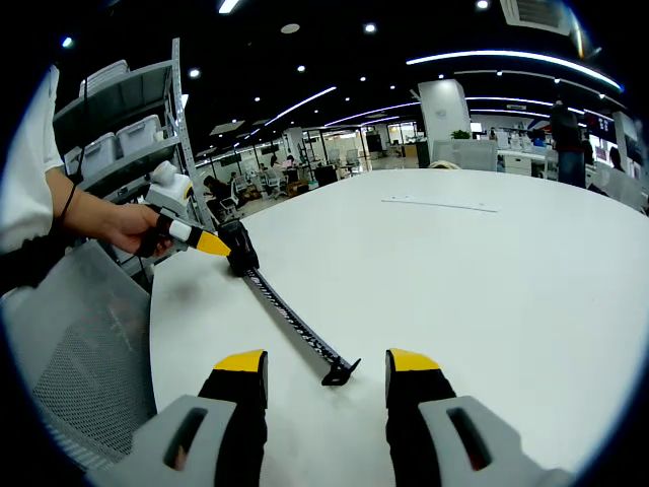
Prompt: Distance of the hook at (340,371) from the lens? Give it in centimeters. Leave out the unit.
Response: 13.0

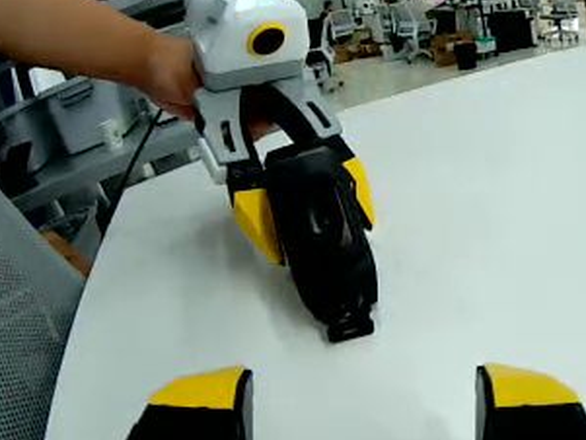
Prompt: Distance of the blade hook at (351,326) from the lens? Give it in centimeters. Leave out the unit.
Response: 20.4

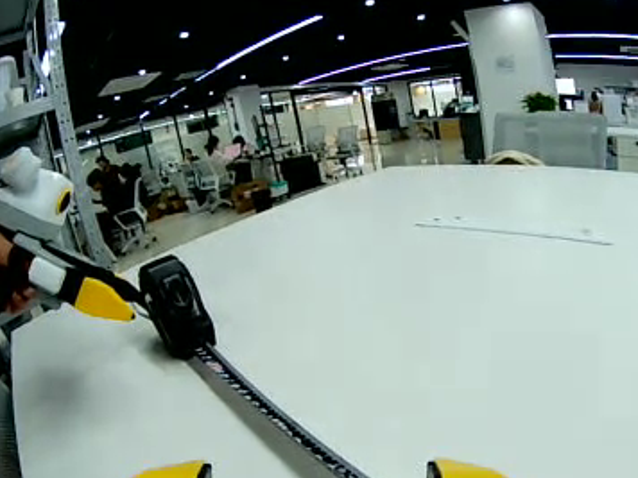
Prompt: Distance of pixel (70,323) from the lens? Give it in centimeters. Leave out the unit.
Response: 46.9

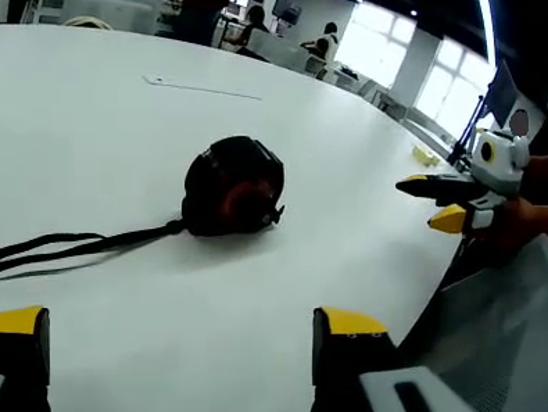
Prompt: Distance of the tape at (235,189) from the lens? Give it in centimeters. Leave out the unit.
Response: 22.6

